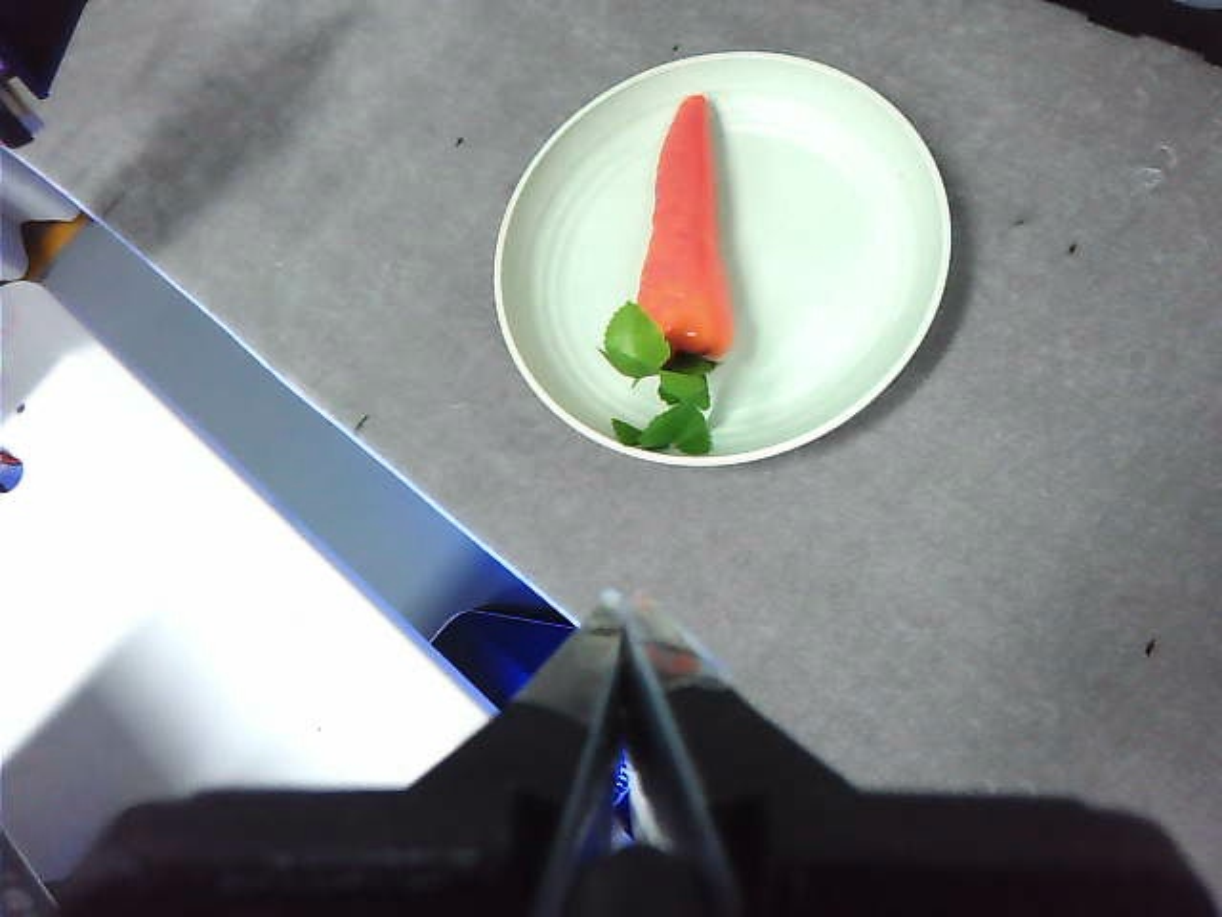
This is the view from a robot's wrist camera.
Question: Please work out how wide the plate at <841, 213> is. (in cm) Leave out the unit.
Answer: 19.8

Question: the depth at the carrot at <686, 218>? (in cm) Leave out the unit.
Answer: 37.3

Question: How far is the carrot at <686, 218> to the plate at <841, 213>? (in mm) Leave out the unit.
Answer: 74

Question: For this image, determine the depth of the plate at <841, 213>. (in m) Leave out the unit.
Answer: 0.391

